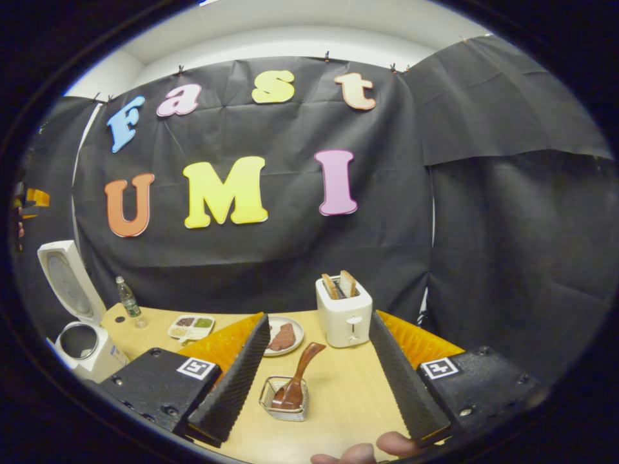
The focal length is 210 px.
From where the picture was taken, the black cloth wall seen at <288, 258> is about 0.825 m away.
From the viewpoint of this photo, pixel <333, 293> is 0.520 m away.
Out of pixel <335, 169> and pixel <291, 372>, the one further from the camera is pixel <335, 169>.
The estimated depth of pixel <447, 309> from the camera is 0.715 m.
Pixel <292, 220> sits 0.814 m from the camera.
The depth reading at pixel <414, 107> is 0.782 m.
